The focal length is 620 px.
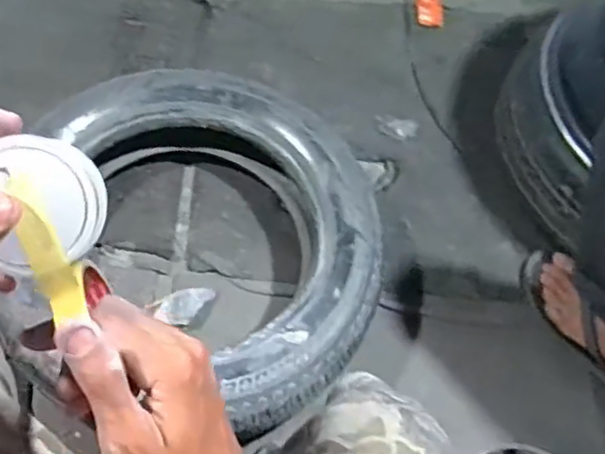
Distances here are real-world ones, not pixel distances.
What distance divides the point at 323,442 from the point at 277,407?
298mm

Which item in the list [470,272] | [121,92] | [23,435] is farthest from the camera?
[470,272]

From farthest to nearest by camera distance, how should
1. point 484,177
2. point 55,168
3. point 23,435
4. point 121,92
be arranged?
point 484,177 > point 121,92 > point 23,435 > point 55,168

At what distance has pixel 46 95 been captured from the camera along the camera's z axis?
3.888 ft

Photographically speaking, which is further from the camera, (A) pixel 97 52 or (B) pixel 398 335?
(A) pixel 97 52

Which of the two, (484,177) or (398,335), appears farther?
(484,177)

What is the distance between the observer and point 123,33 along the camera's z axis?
1071mm

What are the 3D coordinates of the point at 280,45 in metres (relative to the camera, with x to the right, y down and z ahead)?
(-0.047, -0.352, 1.219)

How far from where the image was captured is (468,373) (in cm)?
99.2

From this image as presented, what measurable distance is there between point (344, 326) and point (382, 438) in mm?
353

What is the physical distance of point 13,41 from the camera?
3.824 feet

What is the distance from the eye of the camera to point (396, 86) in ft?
3.907

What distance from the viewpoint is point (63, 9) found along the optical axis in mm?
1164

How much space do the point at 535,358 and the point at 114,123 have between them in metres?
0.713

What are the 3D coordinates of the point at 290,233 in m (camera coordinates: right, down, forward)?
(-0.024, 0.010, 1.004)

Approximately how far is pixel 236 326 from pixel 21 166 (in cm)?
64.3

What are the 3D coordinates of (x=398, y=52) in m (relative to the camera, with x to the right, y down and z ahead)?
(0.174, -0.331, 1.230)

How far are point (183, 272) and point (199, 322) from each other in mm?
89

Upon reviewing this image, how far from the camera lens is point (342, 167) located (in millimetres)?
892

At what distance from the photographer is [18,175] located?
0.270m

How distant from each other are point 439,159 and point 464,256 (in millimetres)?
174

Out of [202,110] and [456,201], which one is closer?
[202,110]

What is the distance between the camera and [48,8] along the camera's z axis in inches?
45.86
